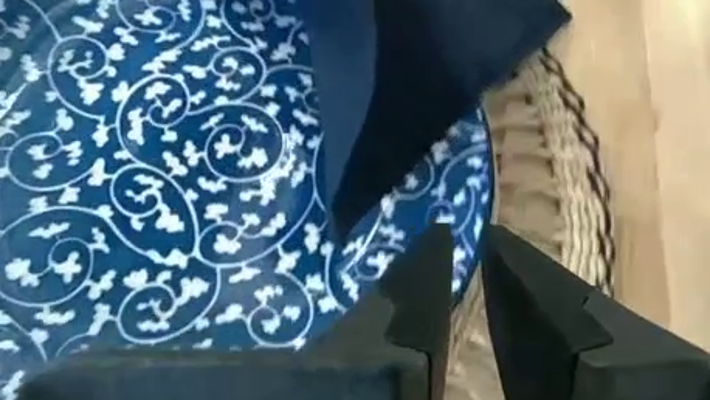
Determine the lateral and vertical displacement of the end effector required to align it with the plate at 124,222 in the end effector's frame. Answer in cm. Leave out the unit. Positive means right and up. -11.5, -2.7
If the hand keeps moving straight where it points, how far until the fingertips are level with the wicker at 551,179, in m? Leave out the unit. 0.134
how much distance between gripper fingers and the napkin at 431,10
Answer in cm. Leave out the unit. 15.3
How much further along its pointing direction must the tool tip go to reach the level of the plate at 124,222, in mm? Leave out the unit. 63
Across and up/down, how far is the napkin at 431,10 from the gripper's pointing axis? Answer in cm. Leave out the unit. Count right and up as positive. -0.5, +4.1
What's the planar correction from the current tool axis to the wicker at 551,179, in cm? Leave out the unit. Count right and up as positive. +5.5, -3.9
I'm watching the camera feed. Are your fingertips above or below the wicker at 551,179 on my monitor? below
